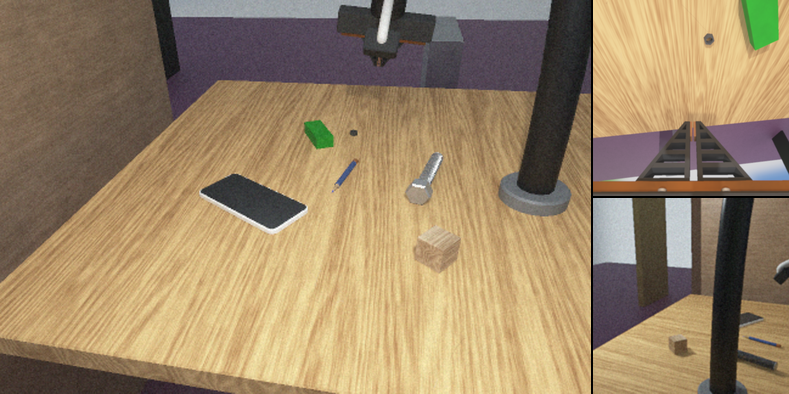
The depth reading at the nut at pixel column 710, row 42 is 7.8 in.
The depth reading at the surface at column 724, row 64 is 9.4 in.
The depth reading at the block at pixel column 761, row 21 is 6.6 in.
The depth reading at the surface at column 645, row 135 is 77.0 in.
